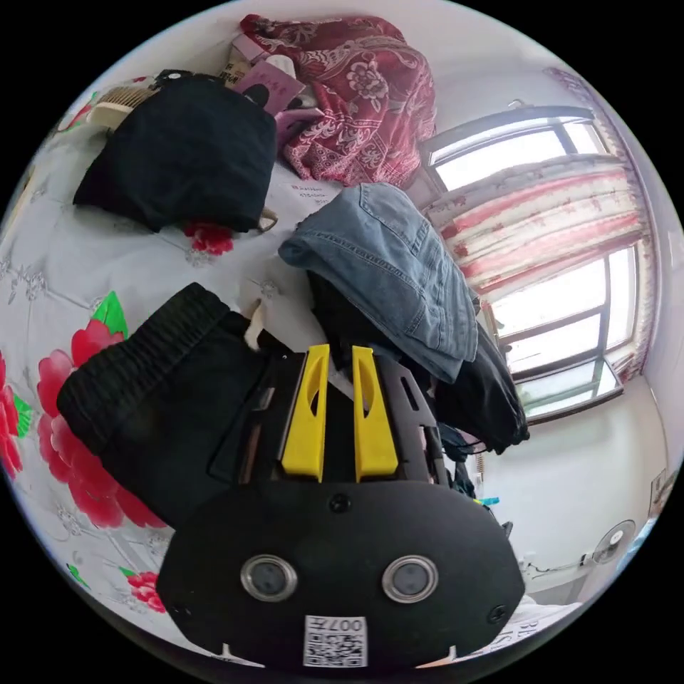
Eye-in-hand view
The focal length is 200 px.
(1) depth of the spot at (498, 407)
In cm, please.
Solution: 32.4 cm
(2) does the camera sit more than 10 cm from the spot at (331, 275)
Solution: Yep
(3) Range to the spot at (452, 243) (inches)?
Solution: 48.1 in
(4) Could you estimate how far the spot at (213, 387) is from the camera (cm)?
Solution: 19.0 cm
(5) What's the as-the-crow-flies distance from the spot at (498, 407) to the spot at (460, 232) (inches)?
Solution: 54.2 in
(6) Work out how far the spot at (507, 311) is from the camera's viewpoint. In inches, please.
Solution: 66.1 in
